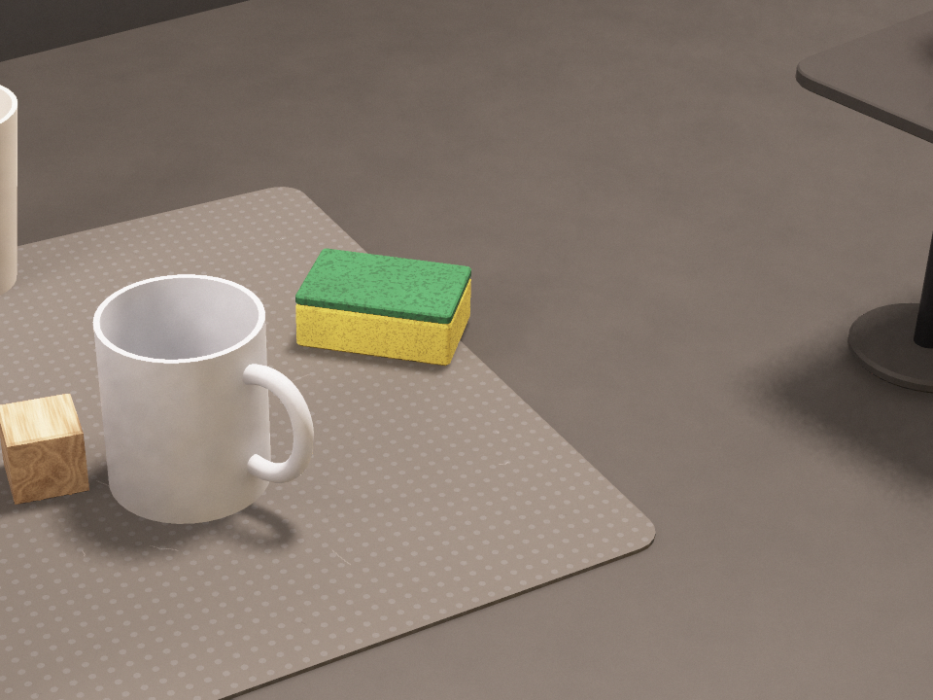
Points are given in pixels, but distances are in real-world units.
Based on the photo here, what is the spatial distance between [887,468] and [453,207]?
36.7 centimetres

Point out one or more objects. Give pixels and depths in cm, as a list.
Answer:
- cube (43, 448): 92.0 cm
- sponge (384, 306): 103.9 cm

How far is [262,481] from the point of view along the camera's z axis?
94.3cm

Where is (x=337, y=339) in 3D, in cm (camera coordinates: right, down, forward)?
(-7.3, -0.6, 105.6)

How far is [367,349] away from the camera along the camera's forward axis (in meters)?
1.055

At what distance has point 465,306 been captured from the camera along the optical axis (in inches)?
42.28

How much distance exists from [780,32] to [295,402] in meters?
0.740

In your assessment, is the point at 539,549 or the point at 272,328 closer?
the point at 539,549

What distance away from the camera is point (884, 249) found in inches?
46.66

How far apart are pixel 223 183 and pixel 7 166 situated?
7.99 inches

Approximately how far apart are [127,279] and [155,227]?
2.65 inches

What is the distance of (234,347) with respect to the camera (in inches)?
34.86

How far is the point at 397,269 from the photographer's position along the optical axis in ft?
3.525

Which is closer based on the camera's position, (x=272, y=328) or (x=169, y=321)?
(x=169, y=321)

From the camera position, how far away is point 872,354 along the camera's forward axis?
106.3cm

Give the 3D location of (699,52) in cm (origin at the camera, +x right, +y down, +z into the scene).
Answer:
(18.2, -23.3, 144.8)

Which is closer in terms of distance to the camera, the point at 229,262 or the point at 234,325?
the point at 234,325

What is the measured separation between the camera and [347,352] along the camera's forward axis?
3.482 feet
